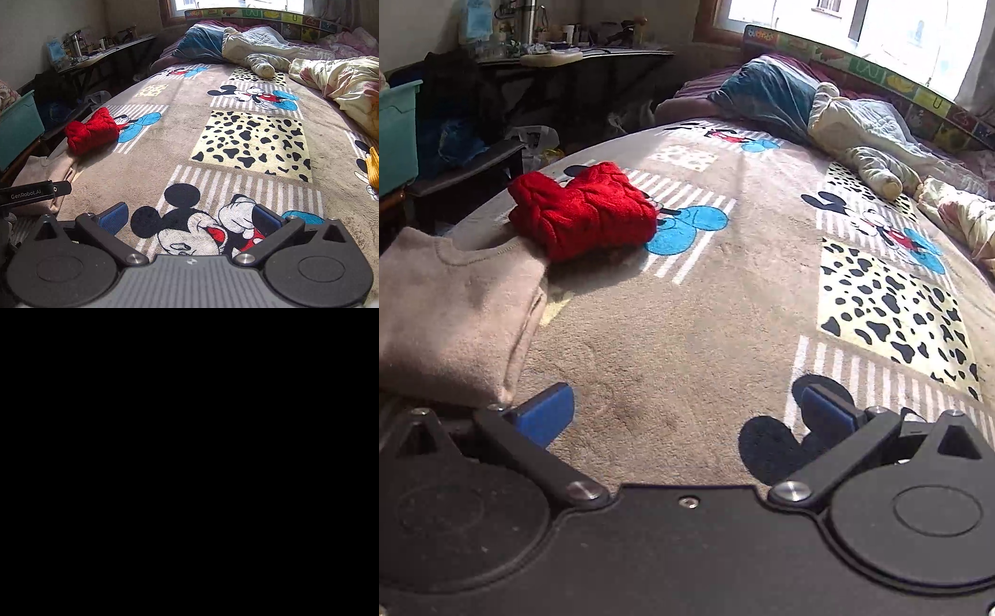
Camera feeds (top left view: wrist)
Query: What's the spatial distance between the spot at (x=259, y=9) and the blue pillow at (x=200, y=44)?
A: 0.098m
B: 0.680m
C: 0.187m
D: 0.357m
Result: B
Query: Measure the spot at (x=126, y=109) to the spot at (x=173, y=163), straight line.
A: 0.433m
B: 0.646m
C: 0.964m
D: 0.290m
Result: A
Query: Find the real distance, not the image one, between the spot at (x=107, y=202) and the spot at (x=210, y=175).
A: 0.795m
B: 0.441m
C: 0.245m
Result: C
Query: Camera-to-blue pillow at (x=200, y=44) range?
A: 0.656m
B: 1.183m
Result: B
Query: Tell me the distance from the camera to the spot at (x=126, y=109).
A: 0.382m
B: 0.096m
C: 0.763m
D: 0.192m
Result: C
Query: Which one is more in the foreground, the spot at (x=259, y=9) or the spot at (x=173, y=163)?
A: the spot at (x=173, y=163)
B: the spot at (x=259, y=9)
Result: A
Query: Hey, which is nearer the camera, the spot at (x=318, y=214) or the spot at (x=210, y=175)?
A: the spot at (x=318, y=214)
B: the spot at (x=210, y=175)
Result: A
Query: The spot at (x=342, y=200) is how far from the camera?
A: 0.512m
B: 0.309m
Result: B
